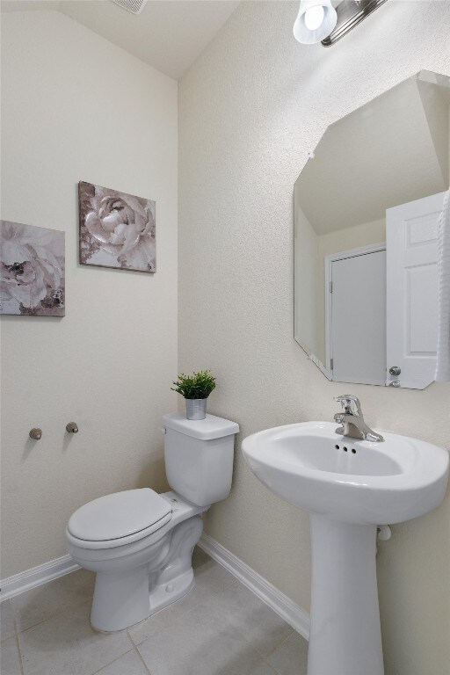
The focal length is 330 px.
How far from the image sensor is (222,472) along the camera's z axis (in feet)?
5.01

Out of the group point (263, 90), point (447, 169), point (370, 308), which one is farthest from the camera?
point (263, 90)

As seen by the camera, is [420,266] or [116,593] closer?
[420,266]

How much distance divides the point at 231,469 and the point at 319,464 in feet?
1.94

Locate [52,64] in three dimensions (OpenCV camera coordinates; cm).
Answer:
(-83, -131, 159)

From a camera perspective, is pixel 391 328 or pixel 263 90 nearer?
pixel 391 328

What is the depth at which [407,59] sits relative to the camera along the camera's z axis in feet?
3.22

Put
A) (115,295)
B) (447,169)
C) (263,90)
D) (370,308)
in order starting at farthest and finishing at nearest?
(115,295), (263,90), (370,308), (447,169)

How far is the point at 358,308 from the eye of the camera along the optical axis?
3.70ft

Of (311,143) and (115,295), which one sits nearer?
(311,143)

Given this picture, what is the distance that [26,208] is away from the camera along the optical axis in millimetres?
1517

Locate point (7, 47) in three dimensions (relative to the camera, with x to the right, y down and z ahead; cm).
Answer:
(-97, -129, 147)

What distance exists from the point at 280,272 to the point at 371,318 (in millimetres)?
443

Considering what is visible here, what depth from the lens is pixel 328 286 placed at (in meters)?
1.21

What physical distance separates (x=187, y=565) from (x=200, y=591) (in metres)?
0.11

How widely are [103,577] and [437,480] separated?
1256 mm

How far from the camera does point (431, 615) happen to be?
0.93 m

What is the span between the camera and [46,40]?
5.15 feet

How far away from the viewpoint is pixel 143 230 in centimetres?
187

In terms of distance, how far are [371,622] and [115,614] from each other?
0.94 metres

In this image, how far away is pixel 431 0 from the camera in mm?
924

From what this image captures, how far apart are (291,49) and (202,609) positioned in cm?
232

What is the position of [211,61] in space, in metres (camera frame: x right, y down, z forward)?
(-0.07, -1.48, 1.77)
